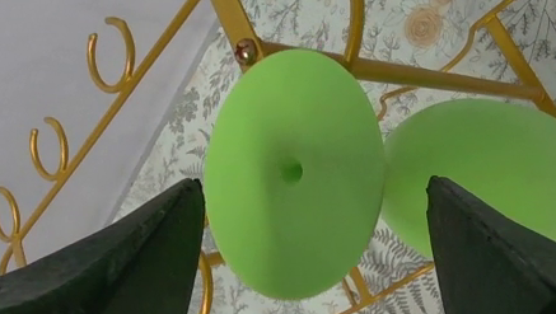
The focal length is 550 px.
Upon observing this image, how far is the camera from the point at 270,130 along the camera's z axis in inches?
6.81

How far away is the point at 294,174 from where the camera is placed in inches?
6.73

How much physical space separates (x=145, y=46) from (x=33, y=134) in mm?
168

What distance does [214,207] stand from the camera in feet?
0.620

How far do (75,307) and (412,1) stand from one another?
1.615 ft

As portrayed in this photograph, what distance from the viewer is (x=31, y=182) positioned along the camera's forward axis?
77.1 cm

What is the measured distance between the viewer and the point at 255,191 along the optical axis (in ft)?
0.579

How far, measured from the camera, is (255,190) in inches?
6.95

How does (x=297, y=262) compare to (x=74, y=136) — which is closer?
(x=297, y=262)

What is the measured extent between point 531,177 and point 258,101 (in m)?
0.123

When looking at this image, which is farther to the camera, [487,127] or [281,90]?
[487,127]

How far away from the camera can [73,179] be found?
2.689 feet

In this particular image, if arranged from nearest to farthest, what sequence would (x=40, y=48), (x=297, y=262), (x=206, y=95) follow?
(x=297, y=262), (x=40, y=48), (x=206, y=95)

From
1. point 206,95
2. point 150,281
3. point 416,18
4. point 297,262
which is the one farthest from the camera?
point 206,95

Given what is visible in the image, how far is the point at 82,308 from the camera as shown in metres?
0.076

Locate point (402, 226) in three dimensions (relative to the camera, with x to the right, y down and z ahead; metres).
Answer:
(0.051, 0.028, 0.222)

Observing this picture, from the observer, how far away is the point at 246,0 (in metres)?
0.667

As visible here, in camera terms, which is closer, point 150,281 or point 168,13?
point 150,281

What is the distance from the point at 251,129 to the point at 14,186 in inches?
26.61

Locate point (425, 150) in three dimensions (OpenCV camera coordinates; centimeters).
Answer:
(5.9, -0.3, 21.7)

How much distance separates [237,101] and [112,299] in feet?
0.348

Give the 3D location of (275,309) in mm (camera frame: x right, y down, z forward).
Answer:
(-1, 181, 671)

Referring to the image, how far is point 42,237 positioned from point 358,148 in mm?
838
